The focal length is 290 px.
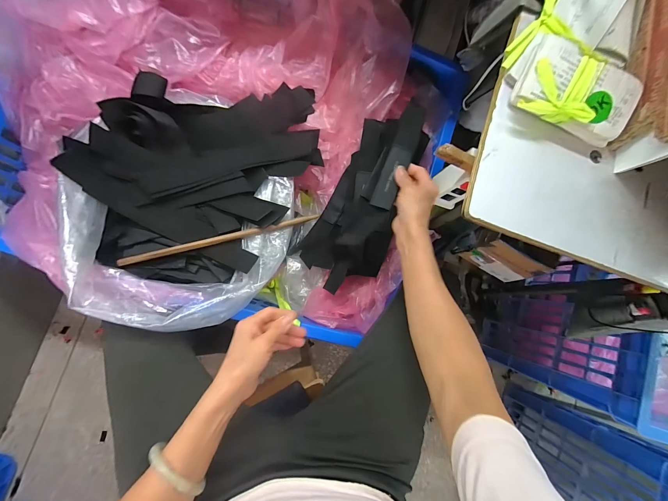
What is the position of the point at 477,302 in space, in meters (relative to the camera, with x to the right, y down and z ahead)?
(0.505, 0.183, 1.010)

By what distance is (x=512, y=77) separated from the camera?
11.80 inches

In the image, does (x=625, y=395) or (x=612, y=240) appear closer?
(x=612, y=240)

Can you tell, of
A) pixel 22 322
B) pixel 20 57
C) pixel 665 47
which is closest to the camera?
pixel 665 47

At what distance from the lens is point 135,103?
459 millimetres

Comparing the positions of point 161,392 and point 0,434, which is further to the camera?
point 0,434

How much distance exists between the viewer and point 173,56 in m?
0.561

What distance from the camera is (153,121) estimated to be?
46.7 cm

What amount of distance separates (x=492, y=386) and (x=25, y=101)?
34.36 inches

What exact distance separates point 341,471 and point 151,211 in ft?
1.676

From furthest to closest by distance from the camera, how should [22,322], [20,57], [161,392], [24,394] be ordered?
[24,394] > [22,322] > [20,57] > [161,392]

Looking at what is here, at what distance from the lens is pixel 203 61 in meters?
0.561

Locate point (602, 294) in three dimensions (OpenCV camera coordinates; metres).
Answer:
(0.545, 0.090, 0.584)

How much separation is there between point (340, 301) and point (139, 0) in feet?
2.146

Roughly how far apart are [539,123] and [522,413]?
1011mm

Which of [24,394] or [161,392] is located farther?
[24,394]

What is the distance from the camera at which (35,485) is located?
31.02 inches

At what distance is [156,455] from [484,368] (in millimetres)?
356

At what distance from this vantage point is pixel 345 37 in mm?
551

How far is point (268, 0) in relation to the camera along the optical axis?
56.9 cm

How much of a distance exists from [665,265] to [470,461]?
1.028 feet

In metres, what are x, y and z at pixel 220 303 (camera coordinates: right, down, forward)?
(-0.180, 0.084, 0.456)

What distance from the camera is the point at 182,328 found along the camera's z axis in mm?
438
